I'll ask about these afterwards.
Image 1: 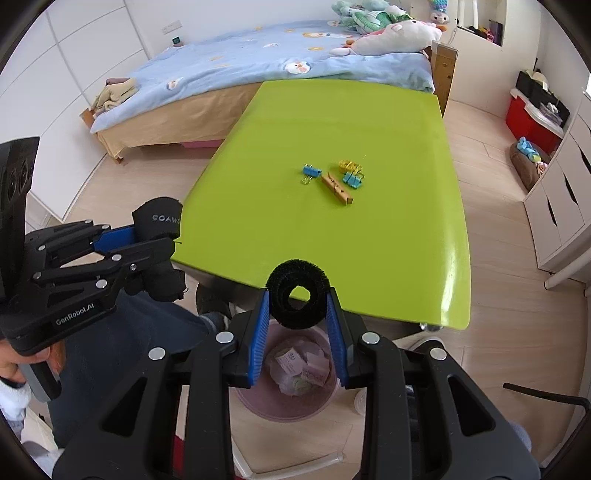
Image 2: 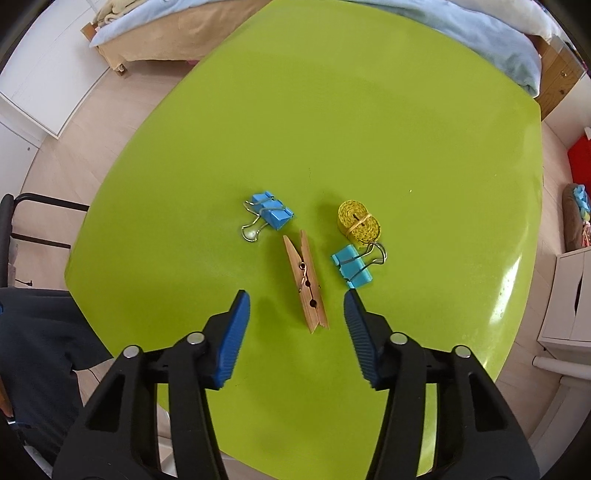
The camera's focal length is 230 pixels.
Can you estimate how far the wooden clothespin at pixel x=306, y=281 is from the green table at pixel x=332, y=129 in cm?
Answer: approx. 11.5 cm
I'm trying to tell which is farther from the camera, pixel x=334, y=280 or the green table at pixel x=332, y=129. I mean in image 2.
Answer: the green table at pixel x=332, y=129
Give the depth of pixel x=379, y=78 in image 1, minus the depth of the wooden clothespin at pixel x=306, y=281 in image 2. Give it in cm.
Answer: 34.9 cm
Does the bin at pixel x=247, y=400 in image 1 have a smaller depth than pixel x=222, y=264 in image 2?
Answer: no
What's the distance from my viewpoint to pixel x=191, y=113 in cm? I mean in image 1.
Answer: approx. 74.7 cm
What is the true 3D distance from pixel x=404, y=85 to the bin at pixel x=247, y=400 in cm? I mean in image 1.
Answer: approx. 82.4 cm
